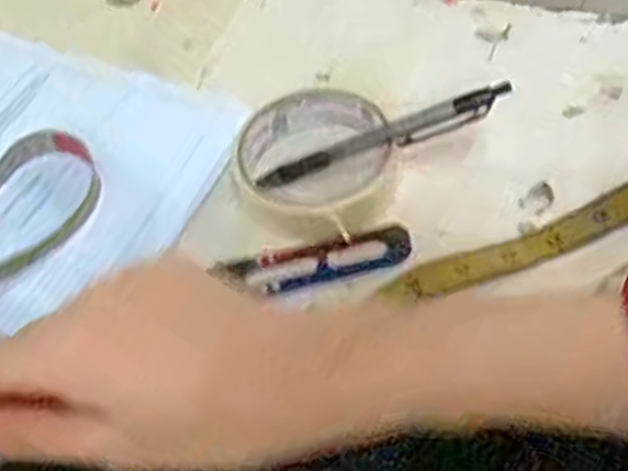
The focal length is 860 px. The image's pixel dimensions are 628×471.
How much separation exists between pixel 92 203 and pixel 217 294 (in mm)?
190

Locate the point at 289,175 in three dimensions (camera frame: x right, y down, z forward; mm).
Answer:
(-13, -31, 444)

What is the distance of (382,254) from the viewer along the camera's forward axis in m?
0.418

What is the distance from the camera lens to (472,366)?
0.302 m

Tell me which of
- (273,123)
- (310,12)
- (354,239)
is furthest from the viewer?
(310,12)

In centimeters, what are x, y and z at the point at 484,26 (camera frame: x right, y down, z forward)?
(10.4, -12.7, 51.0)

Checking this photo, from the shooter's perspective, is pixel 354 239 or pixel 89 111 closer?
pixel 354 239

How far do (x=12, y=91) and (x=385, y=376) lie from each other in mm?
340

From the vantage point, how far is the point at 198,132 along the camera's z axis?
1.536 feet

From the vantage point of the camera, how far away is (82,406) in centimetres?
27.3

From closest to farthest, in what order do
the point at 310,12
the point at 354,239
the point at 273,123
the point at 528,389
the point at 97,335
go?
the point at 97,335, the point at 528,389, the point at 354,239, the point at 273,123, the point at 310,12

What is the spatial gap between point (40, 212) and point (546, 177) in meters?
0.266

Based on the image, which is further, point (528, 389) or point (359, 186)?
point (359, 186)

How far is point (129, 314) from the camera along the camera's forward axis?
0.915ft

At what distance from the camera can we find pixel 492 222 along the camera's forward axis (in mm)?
423

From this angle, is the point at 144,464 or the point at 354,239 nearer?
the point at 144,464

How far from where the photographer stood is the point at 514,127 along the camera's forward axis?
45.9cm

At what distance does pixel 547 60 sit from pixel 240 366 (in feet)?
0.968

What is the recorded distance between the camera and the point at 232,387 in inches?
10.99

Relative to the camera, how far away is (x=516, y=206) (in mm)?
431

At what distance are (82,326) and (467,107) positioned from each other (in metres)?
0.223

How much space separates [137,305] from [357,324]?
7.7 cm

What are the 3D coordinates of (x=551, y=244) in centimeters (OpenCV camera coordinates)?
(11.6, 0.4, 41.2)
